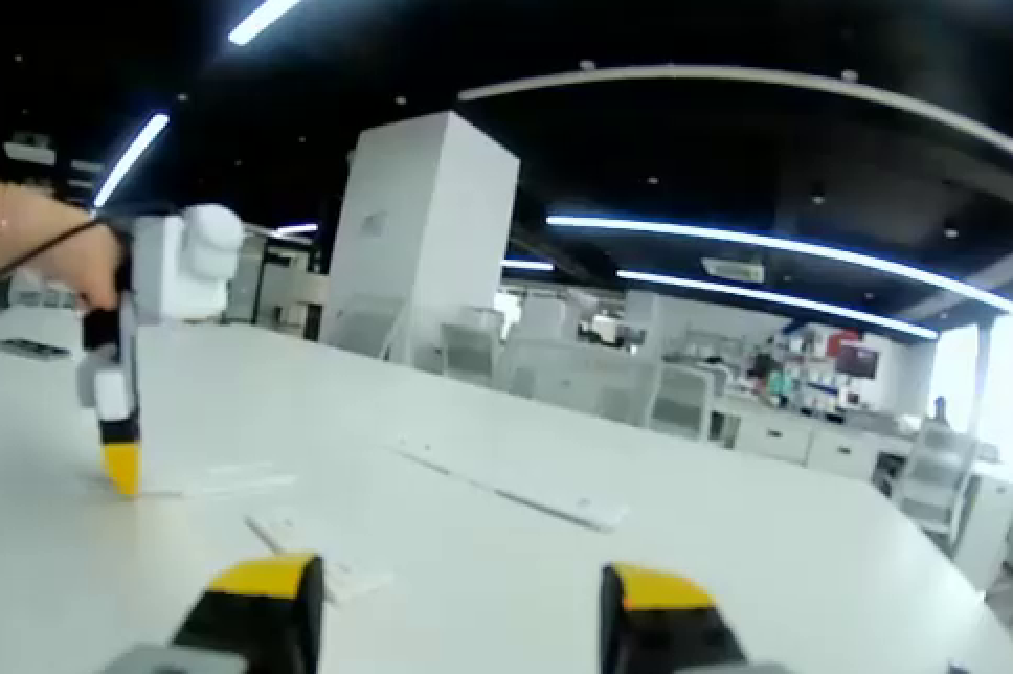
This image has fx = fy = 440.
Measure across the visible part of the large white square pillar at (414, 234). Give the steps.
True span ≈ 128.7 cm
Endpoints: (339, 217), (502, 254)
Span in pixels = √((502 - 339)² + (254 - 217)²) = 167 px
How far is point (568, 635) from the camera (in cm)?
19.7
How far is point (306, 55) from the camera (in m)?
2.362
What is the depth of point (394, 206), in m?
2.900
